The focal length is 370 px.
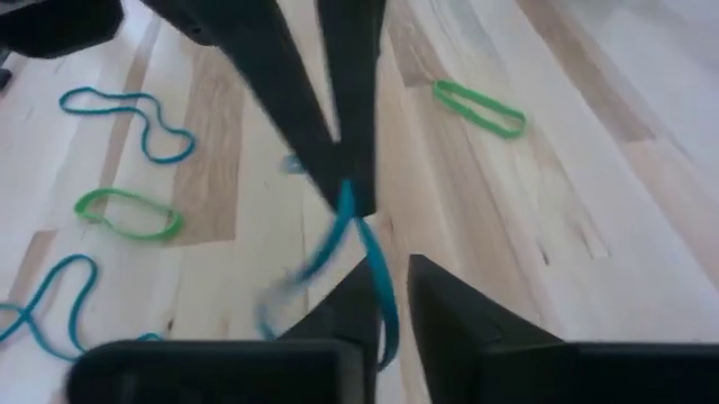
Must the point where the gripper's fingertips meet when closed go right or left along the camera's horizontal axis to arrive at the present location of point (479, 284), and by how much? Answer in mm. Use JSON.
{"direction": "right", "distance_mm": 55}

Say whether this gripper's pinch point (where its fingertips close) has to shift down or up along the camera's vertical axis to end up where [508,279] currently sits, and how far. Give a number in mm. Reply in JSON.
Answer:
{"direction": "down", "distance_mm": 24}

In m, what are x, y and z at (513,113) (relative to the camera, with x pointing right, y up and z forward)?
(0.114, 0.068, 0.272)

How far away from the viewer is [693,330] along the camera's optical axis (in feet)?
0.607

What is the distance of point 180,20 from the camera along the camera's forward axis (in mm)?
97

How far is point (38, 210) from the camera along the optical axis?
0.246 metres

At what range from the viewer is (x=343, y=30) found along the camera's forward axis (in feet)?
0.259

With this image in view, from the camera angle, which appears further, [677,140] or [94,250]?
[677,140]

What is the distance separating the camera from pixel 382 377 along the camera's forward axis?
181mm

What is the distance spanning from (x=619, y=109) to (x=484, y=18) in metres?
0.148

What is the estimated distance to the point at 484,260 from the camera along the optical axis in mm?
211

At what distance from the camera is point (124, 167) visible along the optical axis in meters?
0.263

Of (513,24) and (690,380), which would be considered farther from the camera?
(513,24)

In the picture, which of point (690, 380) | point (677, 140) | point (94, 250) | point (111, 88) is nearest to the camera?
point (690, 380)

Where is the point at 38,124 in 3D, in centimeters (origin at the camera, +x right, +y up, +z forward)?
(-26.1, 6.6, 29.3)

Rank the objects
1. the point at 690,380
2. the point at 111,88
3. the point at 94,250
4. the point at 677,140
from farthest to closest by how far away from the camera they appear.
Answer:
the point at 111,88
the point at 677,140
the point at 94,250
the point at 690,380

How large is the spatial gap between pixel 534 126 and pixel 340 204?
229mm

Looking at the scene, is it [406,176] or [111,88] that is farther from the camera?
[111,88]

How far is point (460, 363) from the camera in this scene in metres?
0.066

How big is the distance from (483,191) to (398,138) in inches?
2.81

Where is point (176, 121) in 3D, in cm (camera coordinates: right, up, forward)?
(-14.6, 6.6, 28.7)

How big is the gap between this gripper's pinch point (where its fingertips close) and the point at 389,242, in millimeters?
111

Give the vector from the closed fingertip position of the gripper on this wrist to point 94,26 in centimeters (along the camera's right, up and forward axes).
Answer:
(-9.8, 7.7, 1.0)

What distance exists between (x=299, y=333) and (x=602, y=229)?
0.727 feet

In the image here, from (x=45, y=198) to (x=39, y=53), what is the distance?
0.183m

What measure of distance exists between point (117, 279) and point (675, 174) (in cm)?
35.8

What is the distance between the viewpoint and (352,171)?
3.36 inches
